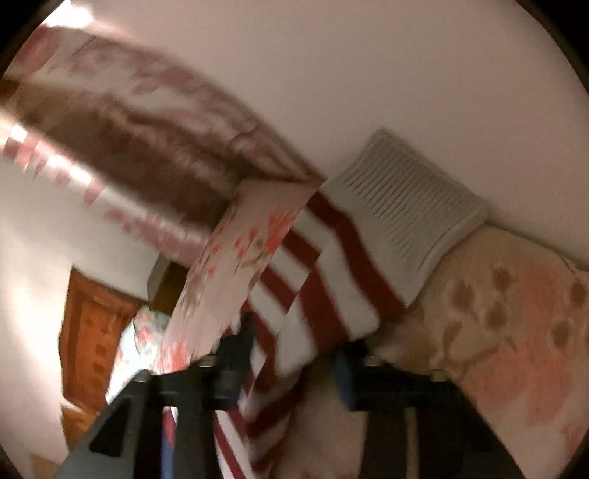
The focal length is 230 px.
**Say which is nearer to the lens: the spot at 418,309 or the spot at 381,371.
Options: the spot at 418,309 | the spot at 381,371**
the spot at 381,371

**What is the depth value of the spot at 479,326?
Options: 2.9 in | 4.6 in**
2.9 in

**What's the distance from my viewpoint to the spot at 208,131?
Options: 2.0 in | 3.4 in | 6.0 in | 10.4 in**
6.0 in

